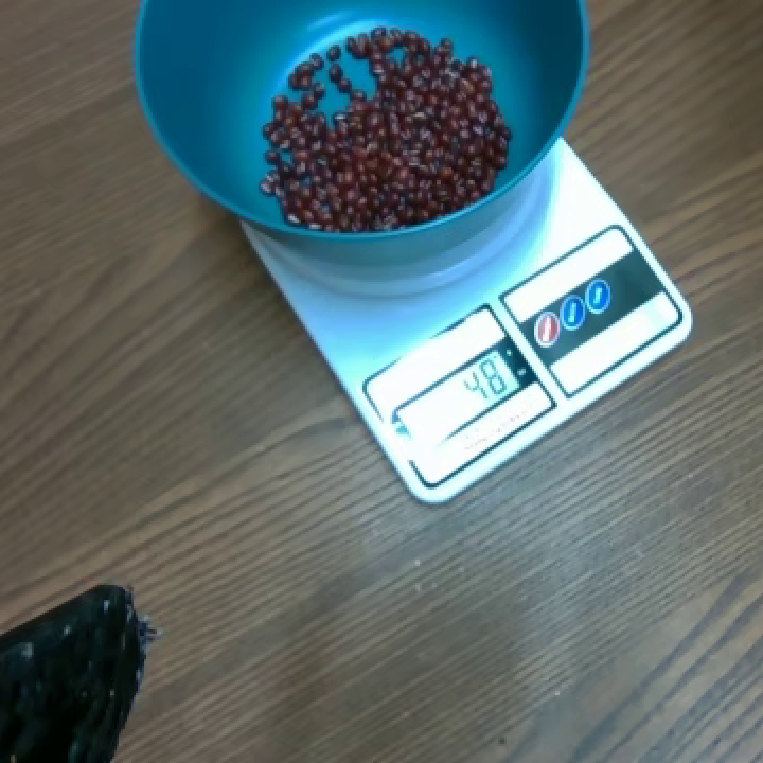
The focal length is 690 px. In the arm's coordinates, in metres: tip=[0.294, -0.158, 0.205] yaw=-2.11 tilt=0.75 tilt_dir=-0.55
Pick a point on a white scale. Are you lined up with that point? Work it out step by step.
White scale: pixel (477, 346)
Going straight down, the gripper lands at: (468, 600)
Offset right in the image ≈ 0.003 m
Offset up in the image ≈ 0.109 m
Image right, in the arm's axes = (cos(yaw), sin(yaw)) = (cos(-2.11), sin(-2.11)) = (-0.513, -0.858)
Image up, in the arm's axes = (-sin(yaw), cos(yaw)) = (0.858, -0.513)
Move = offset right * image right + offset up * image up = 0.003 * (-0.513, -0.858) + 0.109 * (0.858, -0.513) = (0.092, -0.058) m
Target = tip + move = (0.294, -0.158) + (0.092, -0.058) = (0.386, -0.216) m
Distance to move = sqrt(0.092^2 + (-0.058)^2) = 0.109 m
Lined up (within 0.02 m)? 0.109 >= 0.02, so no
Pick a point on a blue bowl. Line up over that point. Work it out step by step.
Blue bowl: pixel (223, 49)
Going straight down, the gripper lands at: (468, 600)
Offset right in the image ≈ -0.107 m
Offset up in the image ≈ 0.224 m
Image right, in the arm's axes = (cos(yaw), sin(yaw)) = (cos(-2.11), sin(-2.11)) = (-0.513, -0.858)
Image up, in the arm's axes = (-sin(yaw), cos(yaw)) = (0.858, -0.513)
Move = offset right * image right + offset up * image up = -0.107 * (-0.513, -0.858) + 0.224 * (0.858, -0.513) = (0.247, -0.023) m
Target = tip + move = (0.294, -0.158) + (0.247, -0.023) = (0.541, -0.181) m
Distance to move = sqrt(0.247^2 + (-0.023)^2) = 0.248 m
Lined up already (within 0.02 m)? 0.248 >= 0.02, so no
